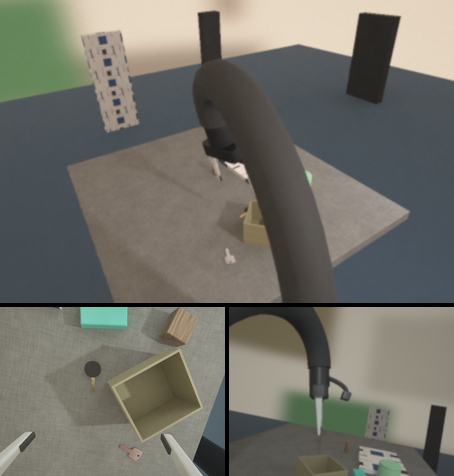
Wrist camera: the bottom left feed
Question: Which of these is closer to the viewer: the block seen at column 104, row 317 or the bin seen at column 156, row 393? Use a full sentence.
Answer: Of the bin seen at column 156, row 393 and the block seen at column 104, row 317, the one nearer the lens is the block.

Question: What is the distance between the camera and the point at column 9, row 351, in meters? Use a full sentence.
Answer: The estimated depth of the point at column 9, row 351 from the camera is 0.192m.

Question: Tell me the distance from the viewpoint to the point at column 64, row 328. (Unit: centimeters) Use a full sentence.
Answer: The point at column 64, row 328 sits 19.6cm from the camera.

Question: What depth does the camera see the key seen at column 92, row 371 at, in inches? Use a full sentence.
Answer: In camera coordinates, the key seen at column 92, row 371 has a depth of 8.2in.

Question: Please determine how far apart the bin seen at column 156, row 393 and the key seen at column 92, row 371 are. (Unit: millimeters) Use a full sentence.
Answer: distance from the bin seen at column 156, row 393 to the key seen at column 92, row 371 is roughly 117mm

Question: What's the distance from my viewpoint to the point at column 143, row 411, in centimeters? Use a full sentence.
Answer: Relative to the camera, the point at column 143, row 411 sits at a depth of 23.2cm.

